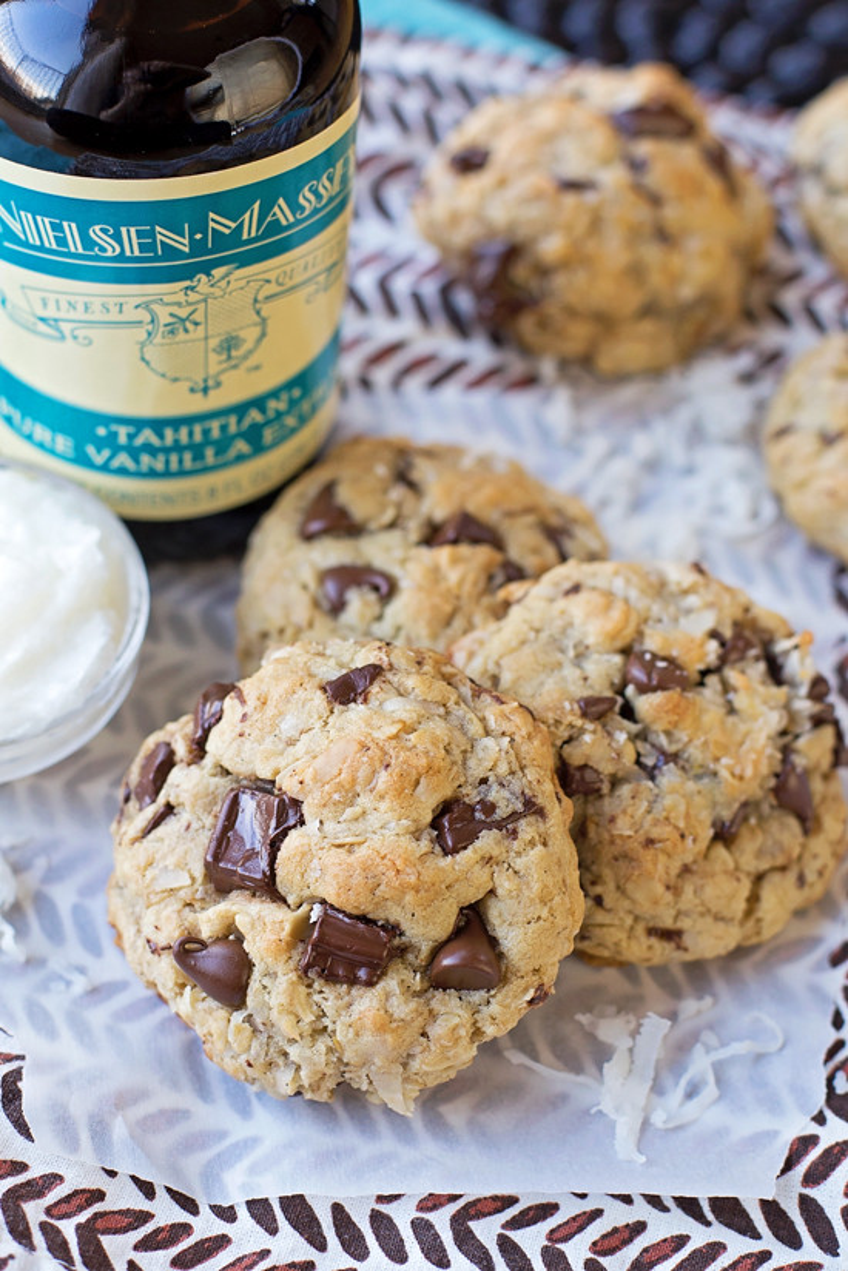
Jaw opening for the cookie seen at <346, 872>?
~7 cm.

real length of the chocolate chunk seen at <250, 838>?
~2 cm.

